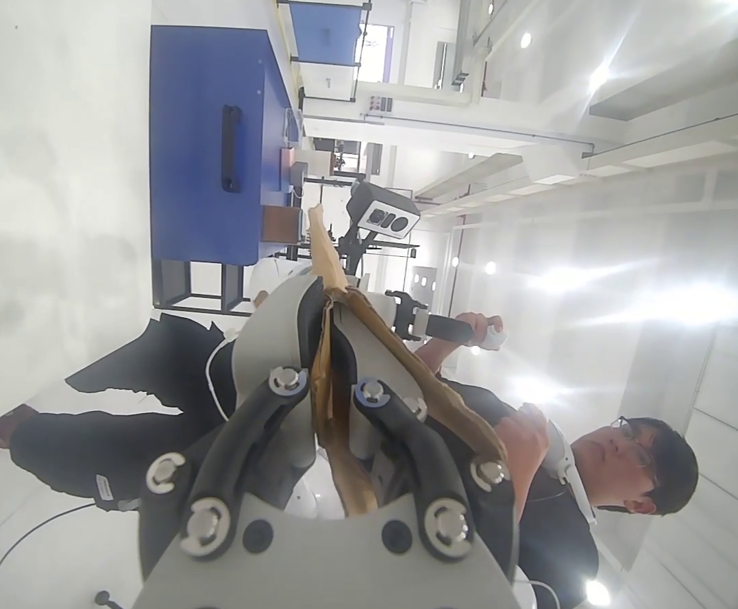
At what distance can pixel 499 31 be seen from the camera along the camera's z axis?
5.112 metres

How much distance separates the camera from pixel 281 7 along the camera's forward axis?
12.395 ft

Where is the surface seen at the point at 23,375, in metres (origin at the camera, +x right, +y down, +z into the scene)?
(-0.330, 0.068, 0.266)

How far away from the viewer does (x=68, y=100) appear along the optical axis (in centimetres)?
29.4

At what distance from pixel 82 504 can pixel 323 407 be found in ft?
6.167

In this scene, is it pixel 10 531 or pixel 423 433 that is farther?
pixel 10 531

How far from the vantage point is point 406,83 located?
6073mm

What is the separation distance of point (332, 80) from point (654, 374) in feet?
20.922

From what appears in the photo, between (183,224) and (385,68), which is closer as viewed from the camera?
(183,224)

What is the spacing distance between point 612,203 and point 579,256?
0.923 m

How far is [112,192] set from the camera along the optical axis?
0.380 meters

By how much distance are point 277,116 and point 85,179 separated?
1.720ft

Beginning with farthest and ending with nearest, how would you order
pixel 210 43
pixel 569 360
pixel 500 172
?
pixel 500 172, pixel 569 360, pixel 210 43

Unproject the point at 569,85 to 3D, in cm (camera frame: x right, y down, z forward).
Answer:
(293.4, -319.7, 493.8)

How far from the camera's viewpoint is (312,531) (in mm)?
59

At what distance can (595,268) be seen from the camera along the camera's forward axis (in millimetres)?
5262

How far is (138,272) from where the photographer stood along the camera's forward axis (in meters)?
0.454

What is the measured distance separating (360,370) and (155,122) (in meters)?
0.615

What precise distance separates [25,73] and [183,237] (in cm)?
32.5

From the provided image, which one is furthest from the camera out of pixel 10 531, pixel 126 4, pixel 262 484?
pixel 10 531

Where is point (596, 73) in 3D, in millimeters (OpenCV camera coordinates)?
(3079, -3114, 4539)

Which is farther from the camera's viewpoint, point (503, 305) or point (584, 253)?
point (503, 305)

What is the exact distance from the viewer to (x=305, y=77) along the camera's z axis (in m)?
5.307
